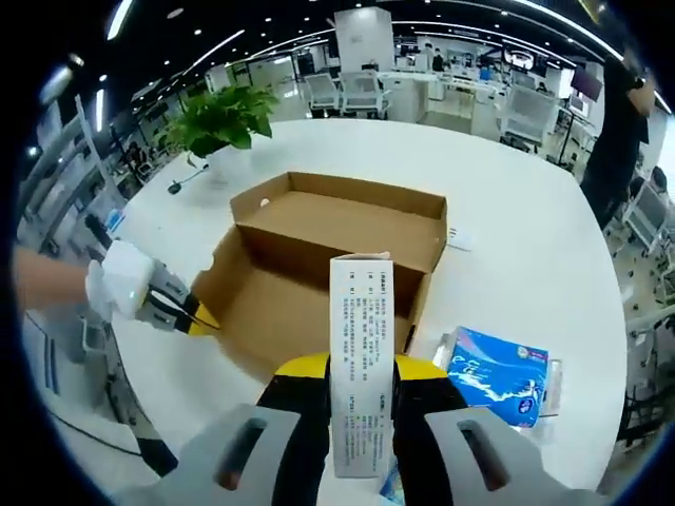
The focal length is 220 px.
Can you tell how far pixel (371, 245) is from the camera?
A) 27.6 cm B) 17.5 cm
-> A)
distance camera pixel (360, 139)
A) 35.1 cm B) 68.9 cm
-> B)
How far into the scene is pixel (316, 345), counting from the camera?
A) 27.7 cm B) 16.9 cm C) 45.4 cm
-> A)
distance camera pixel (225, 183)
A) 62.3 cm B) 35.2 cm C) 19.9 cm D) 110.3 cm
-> A)
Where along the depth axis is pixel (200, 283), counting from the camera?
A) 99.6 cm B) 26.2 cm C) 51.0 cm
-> B)
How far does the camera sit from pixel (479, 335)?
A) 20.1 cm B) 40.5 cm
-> A)
